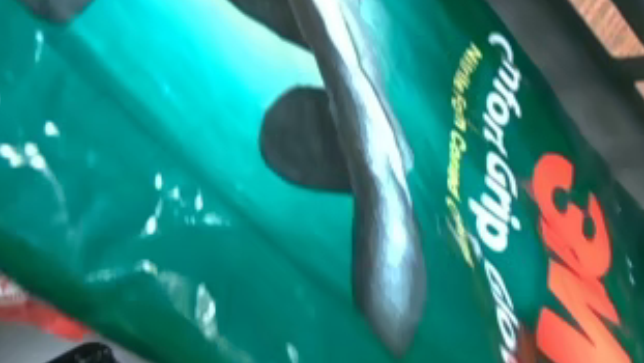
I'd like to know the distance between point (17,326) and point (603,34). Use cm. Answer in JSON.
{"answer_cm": 15.4}
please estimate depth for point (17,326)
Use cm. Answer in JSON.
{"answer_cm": 15.8}
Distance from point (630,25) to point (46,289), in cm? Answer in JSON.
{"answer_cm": 14.8}
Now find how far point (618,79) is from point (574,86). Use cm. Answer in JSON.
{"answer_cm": 1.2}
